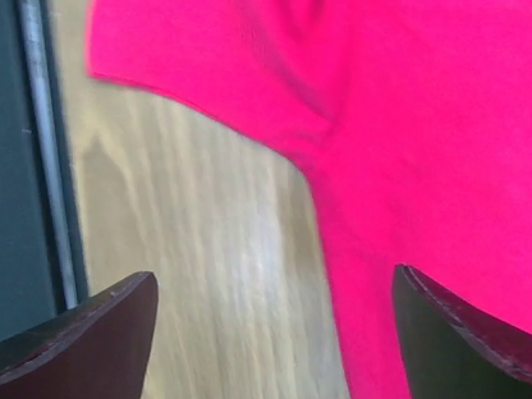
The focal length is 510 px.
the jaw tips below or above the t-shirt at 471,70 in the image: below
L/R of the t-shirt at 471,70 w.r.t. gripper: right
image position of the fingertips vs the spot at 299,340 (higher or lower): higher
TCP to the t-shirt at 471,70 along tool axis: 8.9 cm
